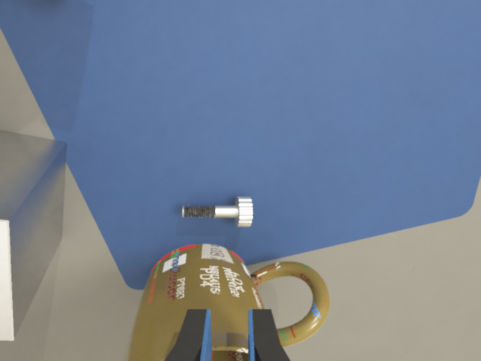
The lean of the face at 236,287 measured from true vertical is 5°.
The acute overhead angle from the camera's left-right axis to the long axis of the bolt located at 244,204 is 6°.
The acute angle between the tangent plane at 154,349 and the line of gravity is 0°.
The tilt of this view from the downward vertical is 31°.
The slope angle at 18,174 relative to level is 90°.
